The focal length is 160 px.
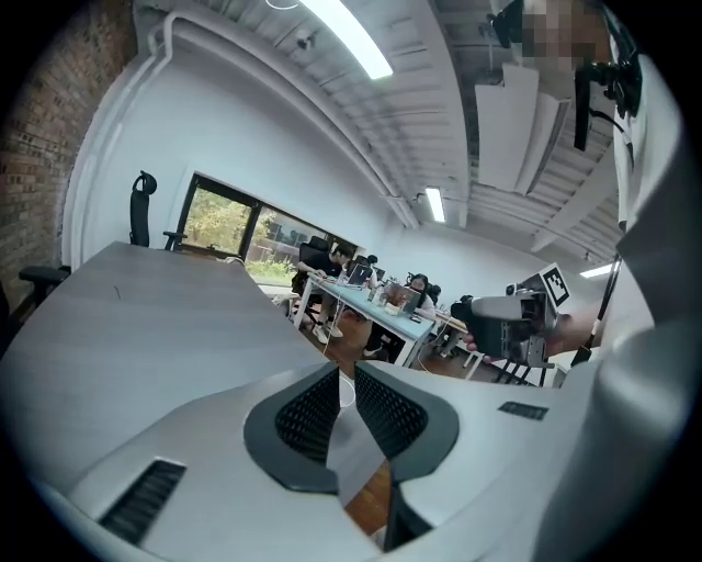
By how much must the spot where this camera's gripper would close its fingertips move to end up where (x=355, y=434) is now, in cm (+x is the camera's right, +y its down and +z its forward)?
(0.4, 22.5, 12.5)

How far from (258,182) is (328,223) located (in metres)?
1.308

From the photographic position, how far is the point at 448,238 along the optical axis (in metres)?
3.768

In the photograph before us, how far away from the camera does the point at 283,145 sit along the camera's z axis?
159.6 centimetres

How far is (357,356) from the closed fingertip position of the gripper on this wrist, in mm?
1831

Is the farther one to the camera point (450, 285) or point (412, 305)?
point (450, 285)

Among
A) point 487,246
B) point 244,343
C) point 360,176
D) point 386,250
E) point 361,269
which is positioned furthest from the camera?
point 386,250

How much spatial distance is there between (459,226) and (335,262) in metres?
3.521

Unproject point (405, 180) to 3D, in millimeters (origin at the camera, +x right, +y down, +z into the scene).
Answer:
(1105, -1975, 2874)

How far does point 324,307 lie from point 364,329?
42.62 inches

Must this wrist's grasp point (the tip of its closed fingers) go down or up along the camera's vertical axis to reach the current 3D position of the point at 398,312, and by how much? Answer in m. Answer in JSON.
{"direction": "down", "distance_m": 0.186}

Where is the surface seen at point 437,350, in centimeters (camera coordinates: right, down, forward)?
(165.7, 132.3, 276.6)

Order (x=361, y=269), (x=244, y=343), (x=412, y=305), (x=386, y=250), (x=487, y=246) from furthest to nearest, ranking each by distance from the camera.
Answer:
(x=386, y=250), (x=487, y=246), (x=361, y=269), (x=412, y=305), (x=244, y=343)

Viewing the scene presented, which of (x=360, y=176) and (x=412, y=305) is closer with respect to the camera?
(x=412, y=305)

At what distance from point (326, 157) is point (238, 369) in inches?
107.75

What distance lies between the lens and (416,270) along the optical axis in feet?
13.382

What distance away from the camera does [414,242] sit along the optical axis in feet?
13.786

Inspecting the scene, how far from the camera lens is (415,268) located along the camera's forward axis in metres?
4.102

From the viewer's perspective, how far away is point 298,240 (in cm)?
251.7

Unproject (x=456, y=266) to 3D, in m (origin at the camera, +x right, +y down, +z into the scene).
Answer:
(2.602, -0.351, 3.577)

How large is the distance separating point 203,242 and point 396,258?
162.41 inches

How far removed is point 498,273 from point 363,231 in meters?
3.274

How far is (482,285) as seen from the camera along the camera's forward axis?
10.480 ft

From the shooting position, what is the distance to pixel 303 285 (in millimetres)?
1916

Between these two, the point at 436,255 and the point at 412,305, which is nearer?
the point at 412,305

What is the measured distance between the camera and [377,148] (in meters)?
2.222

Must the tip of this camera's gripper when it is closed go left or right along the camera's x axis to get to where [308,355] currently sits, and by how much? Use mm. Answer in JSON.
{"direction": "left", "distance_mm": 122}
